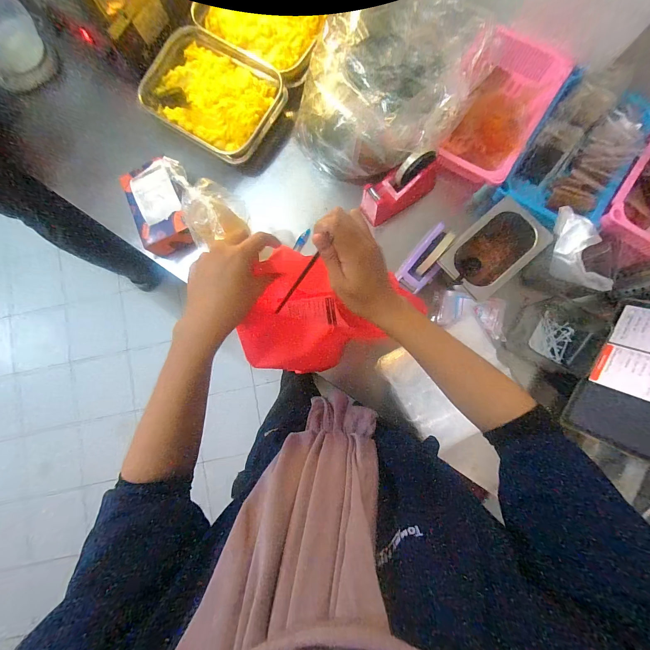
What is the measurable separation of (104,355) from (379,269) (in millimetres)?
1796

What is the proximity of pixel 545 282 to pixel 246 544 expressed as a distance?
2.023ft

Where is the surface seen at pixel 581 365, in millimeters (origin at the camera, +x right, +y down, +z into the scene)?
(450, 71, 510)

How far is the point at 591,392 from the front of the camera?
0.489 m

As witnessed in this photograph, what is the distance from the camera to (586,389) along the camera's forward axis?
49.4 centimetres

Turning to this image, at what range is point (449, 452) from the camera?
0.553m

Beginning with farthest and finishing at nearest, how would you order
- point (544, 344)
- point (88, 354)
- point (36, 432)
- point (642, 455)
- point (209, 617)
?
1. point (88, 354)
2. point (36, 432)
3. point (544, 344)
4. point (642, 455)
5. point (209, 617)

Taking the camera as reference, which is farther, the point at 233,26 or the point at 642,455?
the point at 233,26

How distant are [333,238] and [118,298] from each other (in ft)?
5.067

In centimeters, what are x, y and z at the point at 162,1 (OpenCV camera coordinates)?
(-32.3, -64.5, 57.9)

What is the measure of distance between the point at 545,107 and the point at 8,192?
50.30 inches

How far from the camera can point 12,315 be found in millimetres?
1377

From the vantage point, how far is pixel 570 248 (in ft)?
1.600

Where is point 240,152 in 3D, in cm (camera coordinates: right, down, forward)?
(-17.3, -35.3, 59.5)

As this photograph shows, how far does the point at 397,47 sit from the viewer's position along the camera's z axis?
1.677ft

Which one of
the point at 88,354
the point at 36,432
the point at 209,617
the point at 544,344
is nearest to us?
the point at 209,617

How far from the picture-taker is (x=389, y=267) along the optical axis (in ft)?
2.246

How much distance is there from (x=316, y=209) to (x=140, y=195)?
0.357 m

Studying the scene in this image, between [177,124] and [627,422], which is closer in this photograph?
[627,422]

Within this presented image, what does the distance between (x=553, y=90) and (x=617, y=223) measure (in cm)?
29.3

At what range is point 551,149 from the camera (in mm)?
561

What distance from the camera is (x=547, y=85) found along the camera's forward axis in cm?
57.6

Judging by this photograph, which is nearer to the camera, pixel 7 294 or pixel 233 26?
pixel 233 26
